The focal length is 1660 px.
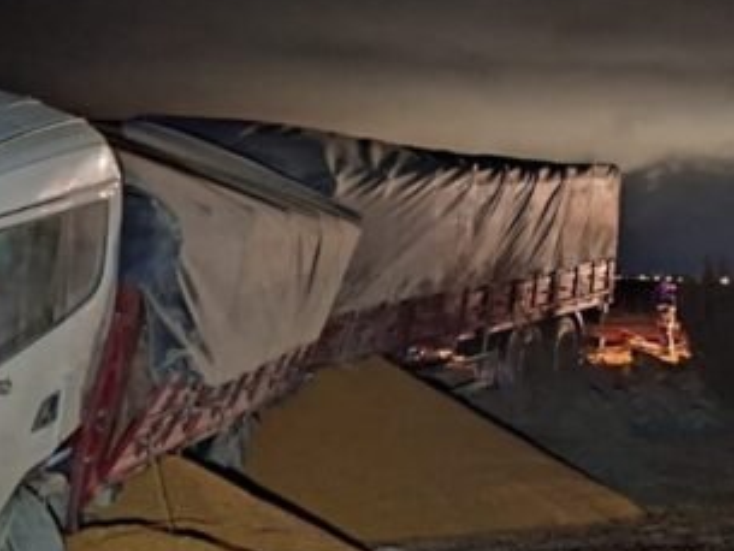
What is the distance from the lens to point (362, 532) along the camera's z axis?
42.8 feet

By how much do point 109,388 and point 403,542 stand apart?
3.76 meters

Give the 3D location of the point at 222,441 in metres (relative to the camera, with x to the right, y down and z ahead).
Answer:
(-1.14, 1.33, 13.48)

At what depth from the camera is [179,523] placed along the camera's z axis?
1129 cm

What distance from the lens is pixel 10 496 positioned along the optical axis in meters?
8.68

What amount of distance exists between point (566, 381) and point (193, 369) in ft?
40.2

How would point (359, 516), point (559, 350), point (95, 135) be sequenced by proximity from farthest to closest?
point (559, 350) → point (359, 516) → point (95, 135)

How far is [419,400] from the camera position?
1678 cm

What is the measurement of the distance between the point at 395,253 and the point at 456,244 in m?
1.75

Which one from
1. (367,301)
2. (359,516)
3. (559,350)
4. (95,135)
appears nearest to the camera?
(95,135)

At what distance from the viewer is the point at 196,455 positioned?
13174mm

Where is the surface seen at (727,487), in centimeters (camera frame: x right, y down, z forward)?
(366, 215, 1658)

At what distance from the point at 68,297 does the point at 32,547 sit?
4.60 ft

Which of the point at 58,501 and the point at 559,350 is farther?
the point at 559,350

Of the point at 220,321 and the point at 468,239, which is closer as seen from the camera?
the point at 220,321

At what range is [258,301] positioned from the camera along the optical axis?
12046 millimetres

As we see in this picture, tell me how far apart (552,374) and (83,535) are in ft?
43.2

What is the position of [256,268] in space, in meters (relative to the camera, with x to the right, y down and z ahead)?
(-0.77, -0.05, 11.90)

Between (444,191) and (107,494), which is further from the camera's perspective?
(444,191)

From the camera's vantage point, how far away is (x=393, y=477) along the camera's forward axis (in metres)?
14.6

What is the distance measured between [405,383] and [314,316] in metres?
3.35

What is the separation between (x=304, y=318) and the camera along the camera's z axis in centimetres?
1365

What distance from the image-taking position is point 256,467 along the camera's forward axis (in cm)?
1403
